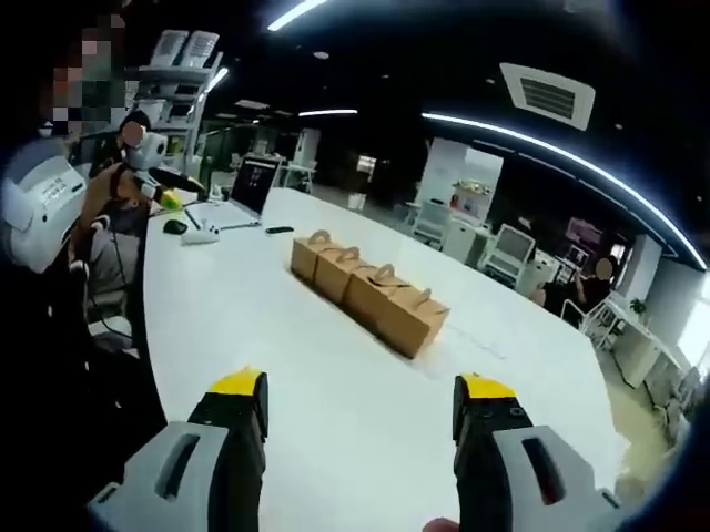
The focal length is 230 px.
The camera depth at the spot at pixel [272, 356] is 32.6 cm.
From the viewpoint of this photo, the spot at pixel [325, 440] is 22.4 cm away.
Looking through the camera, the spot at pixel [376, 251] is about 89.4 cm away.
Relative to the camera, the spot at pixel [496, 100] sits at a depth of 214.4 cm.
The distance from the camera to the spot at pixel [413, 441] minus the distance to the spot at pixel [261, 423] comes out to 16.2 cm.
Seen from the camera, the spot at pixel [286, 398] lies at a depth of 26.7 cm.
